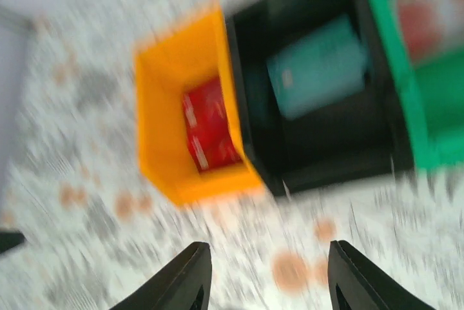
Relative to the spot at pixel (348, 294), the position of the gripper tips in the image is higher.
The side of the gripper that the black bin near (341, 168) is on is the right.
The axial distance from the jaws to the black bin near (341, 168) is 12.1 cm.
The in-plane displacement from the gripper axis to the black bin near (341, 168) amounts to 5.2 cm right and 2.9 cm down.
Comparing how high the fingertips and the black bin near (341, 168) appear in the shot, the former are lower.
